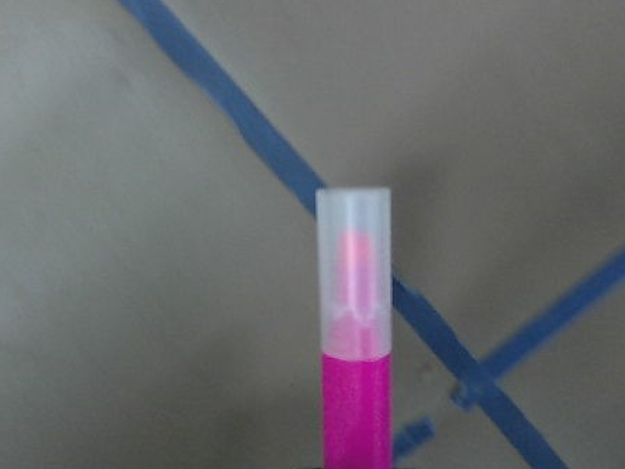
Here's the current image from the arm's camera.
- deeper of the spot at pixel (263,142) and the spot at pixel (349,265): spot at pixel (263,142)
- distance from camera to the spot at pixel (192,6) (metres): 0.19
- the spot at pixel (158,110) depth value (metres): 0.19
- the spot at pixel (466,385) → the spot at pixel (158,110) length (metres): 0.13
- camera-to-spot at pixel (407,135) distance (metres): 0.20
